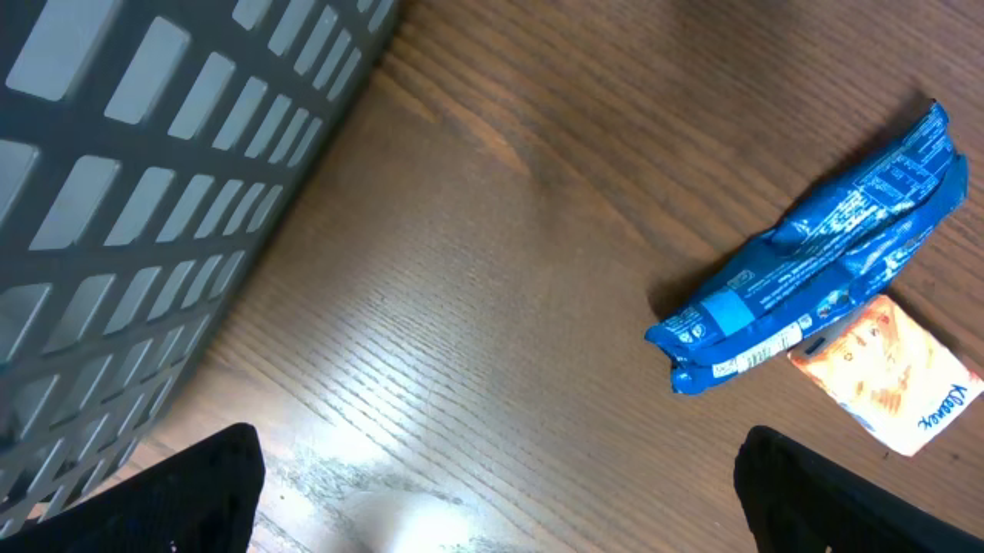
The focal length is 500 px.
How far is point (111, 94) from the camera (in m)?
0.109
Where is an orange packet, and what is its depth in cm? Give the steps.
Location: (877, 361)
Endpoints: (849, 411), (923, 329)
Apparent span = √((923 - 849)² + (411 - 329)²) = 110 px
Real span ≈ 5.6 cm
Depth = focal length · real span / apparent span = 500 · 5.6 / 110 = 25.5 cm
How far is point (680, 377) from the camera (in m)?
0.272
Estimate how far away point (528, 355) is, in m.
0.287
